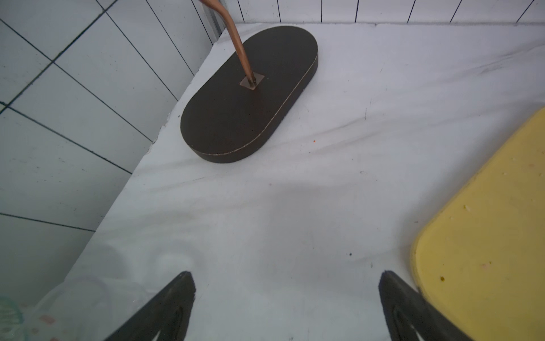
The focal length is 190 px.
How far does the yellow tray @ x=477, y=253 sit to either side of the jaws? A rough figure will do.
That's 14 centimeters right.
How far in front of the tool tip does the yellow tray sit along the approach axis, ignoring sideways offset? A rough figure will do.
Something like 4 centimeters.
